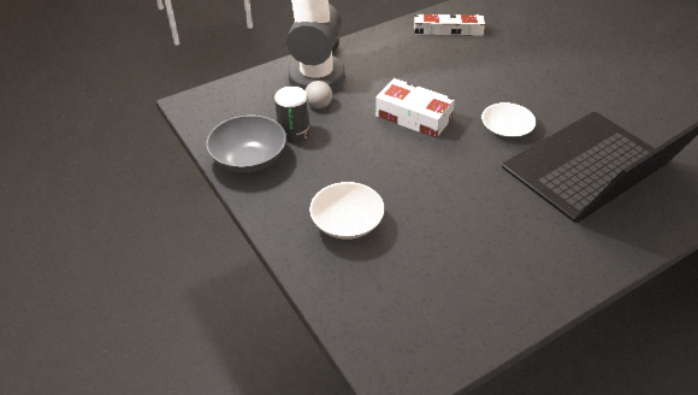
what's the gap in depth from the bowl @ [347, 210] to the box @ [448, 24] 1.5 feet.
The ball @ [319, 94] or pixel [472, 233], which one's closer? Pixel [472, 233].
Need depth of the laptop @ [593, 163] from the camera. 4.8 feet.
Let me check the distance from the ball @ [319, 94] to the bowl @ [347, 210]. 1.1 feet.
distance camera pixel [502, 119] 5.2 feet.
